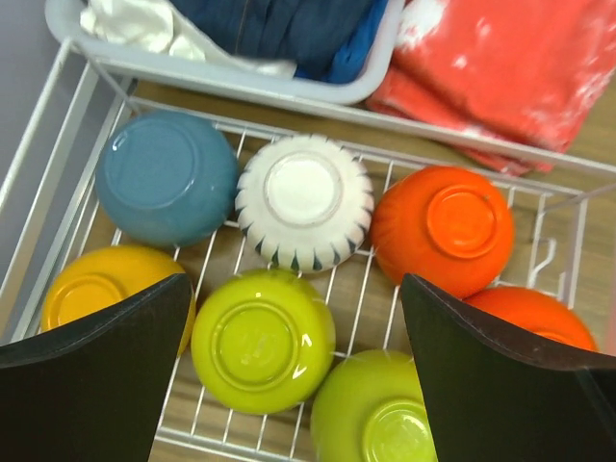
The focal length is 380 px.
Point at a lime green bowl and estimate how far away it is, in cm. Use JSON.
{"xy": [264, 334], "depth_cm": 25.6}
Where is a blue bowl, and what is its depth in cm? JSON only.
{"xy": [167, 168], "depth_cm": 27.8}
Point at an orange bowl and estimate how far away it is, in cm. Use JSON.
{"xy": [526, 308], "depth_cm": 26.3}
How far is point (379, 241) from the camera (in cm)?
29.7
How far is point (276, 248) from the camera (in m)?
0.28
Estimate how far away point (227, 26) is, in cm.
28.0
